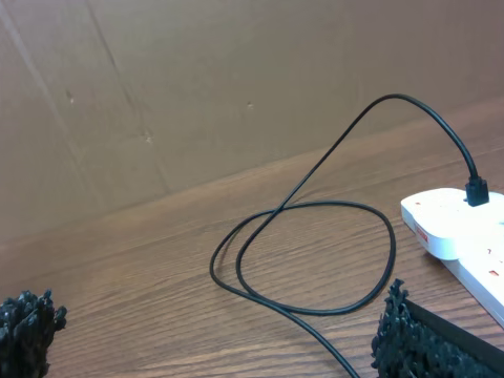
### Is the black plug seen at 477,187 less than 60 cm from the gripper's fingertips? Reply YES or NO.
YES.

